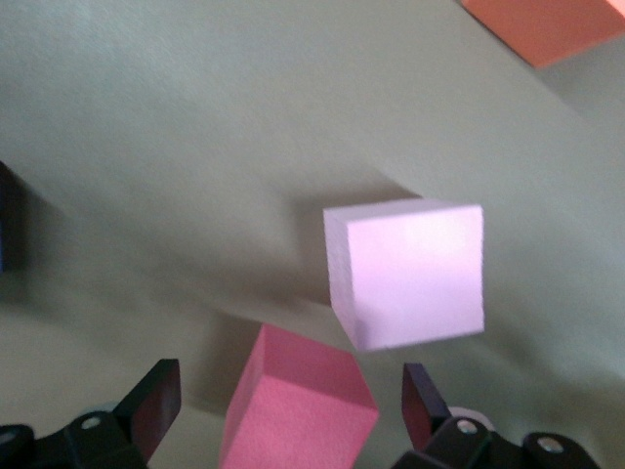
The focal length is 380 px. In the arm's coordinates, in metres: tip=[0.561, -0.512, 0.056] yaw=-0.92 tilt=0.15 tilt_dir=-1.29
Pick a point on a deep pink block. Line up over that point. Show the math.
Deep pink block: at (298, 405)
Where the gripper would land: (290, 370)
Error right in the picture ≈ 0.003 m
Error up in the picture ≈ -0.013 m
Picture right, in the arm's axes = (cos(yaw), sin(yaw)) = (cos(-0.92), sin(-0.92)) = (0.606, -0.796)
Picture up, in the arm's axes = (-sin(yaw), cos(yaw)) = (0.796, 0.606)
Move = error right · picture right + error up · picture up = 0.003 · (0.606, -0.796) + (-0.013) · (0.796, 0.606) = (-0.009, -0.010) m
New position = tip + move = (0.561, -0.512) + (-0.009, -0.010) = (0.552, -0.522) m
Distance to move = √((-0.009)² + (-0.010)²) = 0.013 m
Lined up to begin with (within 0.02 m)? 0.013 < 0.02, so yes
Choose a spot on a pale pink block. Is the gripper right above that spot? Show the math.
Pale pink block: at (405, 274)
Where the gripper would land: (290, 370)
Error right in the picture ≈ 0.051 m
Error up in the picture ≈ 0.045 m
Picture right, in the arm's axes = (cos(yaw), sin(yaw)) = (cos(-0.92), sin(-0.92)) = (0.606, -0.796)
Picture up, in the arm's axes = (-sin(yaw), cos(yaw)) = (0.796, 0.606)
Move = error right · picture right + error up · picture up = 0.051 · (0.606, -0.796) + 0.045 · (0.796, 0.606) = (0.067, -0.013) m
New position = tip + move = (0.561, -0.512) + (0.067, -0.013) = (0.628, -0.525) m
Distance to move = √(0.067² + (-0.013)²) = 0.068 m
Lined up (within 0.02 m)? 0.068 ≥ 0.02, so no
